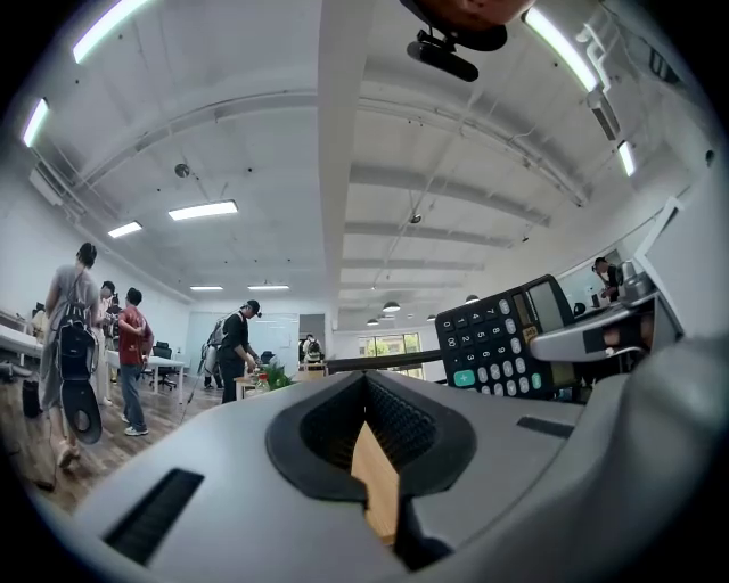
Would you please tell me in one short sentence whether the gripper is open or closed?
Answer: The gripper appears to be open, with a gap between its jaws.
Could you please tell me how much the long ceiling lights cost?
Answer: I'm sorry, but the price of the ceiling lights can't be told from a photo.
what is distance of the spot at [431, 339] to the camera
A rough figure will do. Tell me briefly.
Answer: 7.1 m, roughly.
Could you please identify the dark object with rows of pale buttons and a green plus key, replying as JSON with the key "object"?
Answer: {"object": "calculator"}
